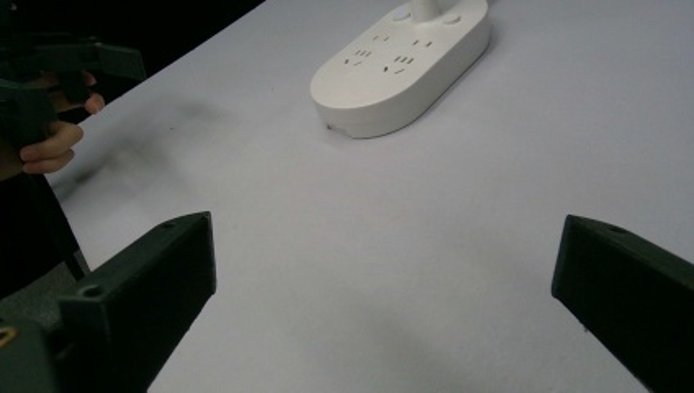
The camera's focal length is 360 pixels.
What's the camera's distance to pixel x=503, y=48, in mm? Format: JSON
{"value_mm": 295}

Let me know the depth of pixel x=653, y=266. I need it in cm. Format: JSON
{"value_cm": 6.6}

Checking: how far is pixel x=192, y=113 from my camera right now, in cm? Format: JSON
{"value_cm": 40.2}

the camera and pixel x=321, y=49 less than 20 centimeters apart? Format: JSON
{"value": false}

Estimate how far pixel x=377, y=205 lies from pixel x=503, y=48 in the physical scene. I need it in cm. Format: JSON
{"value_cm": 18.3}

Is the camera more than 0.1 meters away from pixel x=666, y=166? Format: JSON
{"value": true}

